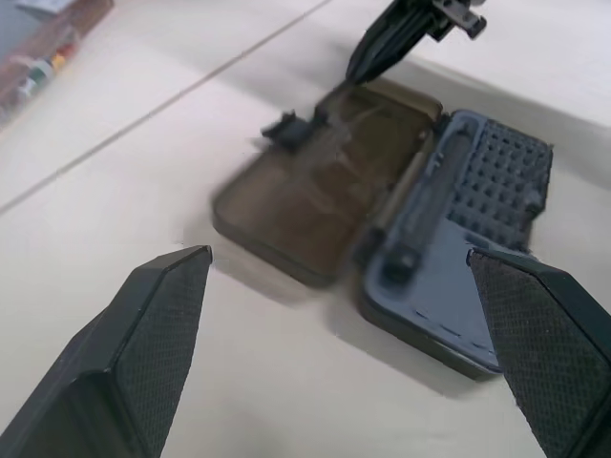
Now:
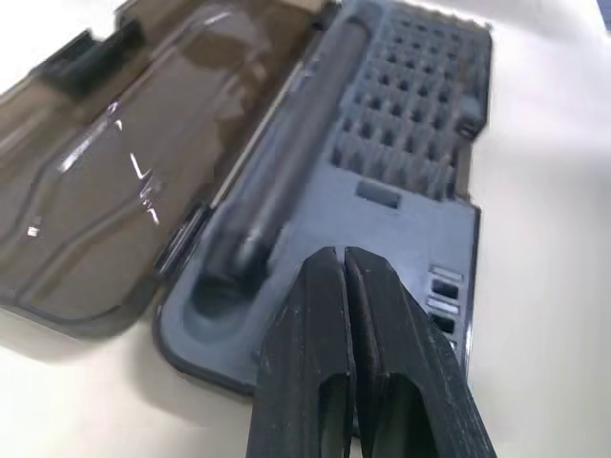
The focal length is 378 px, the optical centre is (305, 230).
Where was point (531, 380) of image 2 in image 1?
hidden
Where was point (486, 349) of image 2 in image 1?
hidden
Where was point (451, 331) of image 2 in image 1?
hidden
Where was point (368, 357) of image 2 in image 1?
on the gripper
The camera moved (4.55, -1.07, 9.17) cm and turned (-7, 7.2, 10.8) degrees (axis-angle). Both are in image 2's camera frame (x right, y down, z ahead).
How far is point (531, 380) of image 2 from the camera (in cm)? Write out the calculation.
In image 1: hidden, so can't triangulate
Depth by eye: about 10.9 cm
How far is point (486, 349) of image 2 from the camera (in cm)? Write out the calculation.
In image 1: hidden, so can't triangulate
Depth by eye: about 11.2 cm
